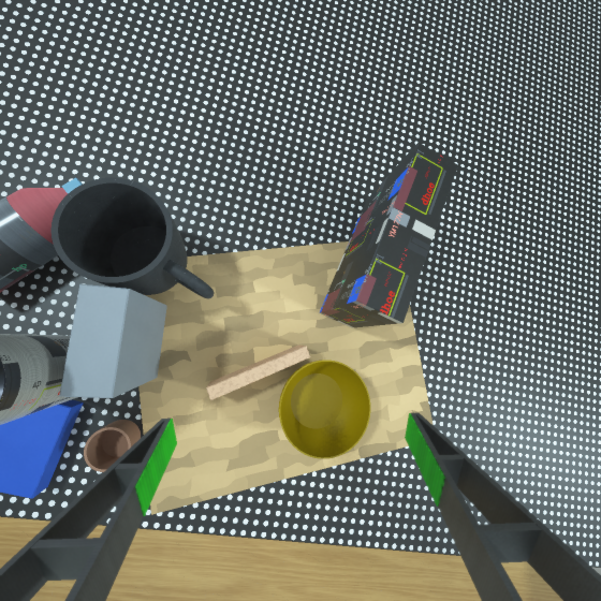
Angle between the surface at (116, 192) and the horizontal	90 deg
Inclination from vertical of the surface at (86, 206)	0 deg
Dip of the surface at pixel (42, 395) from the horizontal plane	90 deg
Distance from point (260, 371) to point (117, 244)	18.3 centimetres
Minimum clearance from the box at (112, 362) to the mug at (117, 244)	0.5 centimetres
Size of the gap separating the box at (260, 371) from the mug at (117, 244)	7.1 centimetres
